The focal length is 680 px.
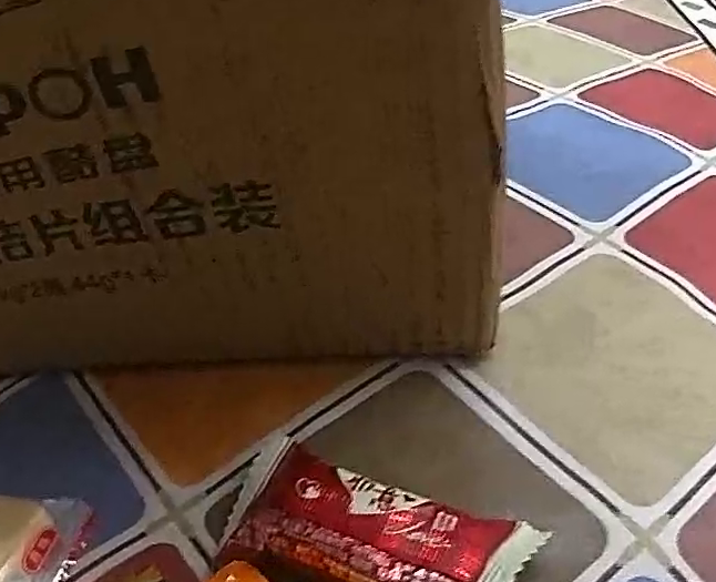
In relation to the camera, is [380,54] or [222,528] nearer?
[380,54]

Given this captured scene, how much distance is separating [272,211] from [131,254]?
36mm

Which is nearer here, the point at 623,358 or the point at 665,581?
the point at 665,581

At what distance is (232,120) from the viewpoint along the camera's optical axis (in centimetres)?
12.7

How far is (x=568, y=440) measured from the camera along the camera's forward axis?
155 mm

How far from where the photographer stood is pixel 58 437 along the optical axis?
171 millimetres

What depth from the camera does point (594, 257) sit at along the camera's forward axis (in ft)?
0.67

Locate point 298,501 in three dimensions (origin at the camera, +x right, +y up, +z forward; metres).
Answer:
(-0.011, -0.041, 0.129)

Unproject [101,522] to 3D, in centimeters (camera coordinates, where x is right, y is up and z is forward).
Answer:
(-6.2, -5.4, 14.9)

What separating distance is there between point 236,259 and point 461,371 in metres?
0.06

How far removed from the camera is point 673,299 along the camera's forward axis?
18.8 cm

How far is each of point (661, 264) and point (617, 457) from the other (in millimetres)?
76

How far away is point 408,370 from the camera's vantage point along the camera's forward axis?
175mm

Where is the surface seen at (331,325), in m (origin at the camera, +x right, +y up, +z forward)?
(-0.006, -0.008, 0.167)

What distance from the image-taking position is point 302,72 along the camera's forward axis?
4.73 inches

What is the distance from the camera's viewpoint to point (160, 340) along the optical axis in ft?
0.57

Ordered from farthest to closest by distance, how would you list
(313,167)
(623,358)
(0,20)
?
(623,358) → (313,167) → (0,20)

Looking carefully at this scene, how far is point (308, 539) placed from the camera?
0.12 metres

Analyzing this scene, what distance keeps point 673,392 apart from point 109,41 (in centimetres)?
15.0

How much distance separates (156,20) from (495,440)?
0.379 ft

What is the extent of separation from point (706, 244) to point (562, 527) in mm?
120

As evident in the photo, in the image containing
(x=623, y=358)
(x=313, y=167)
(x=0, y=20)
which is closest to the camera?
(x=0, y=20)
